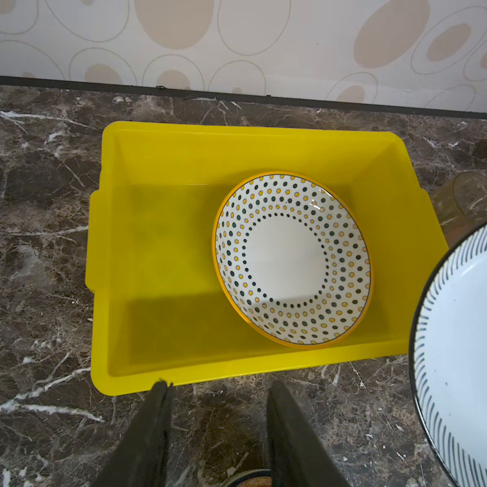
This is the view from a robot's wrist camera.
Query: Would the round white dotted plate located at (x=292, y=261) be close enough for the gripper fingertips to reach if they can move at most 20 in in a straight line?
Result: Yes.
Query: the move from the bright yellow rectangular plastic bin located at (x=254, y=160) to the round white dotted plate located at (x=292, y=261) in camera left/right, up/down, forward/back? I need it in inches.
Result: Right 1.9 in, down 4.7 in, back 0.2 in.
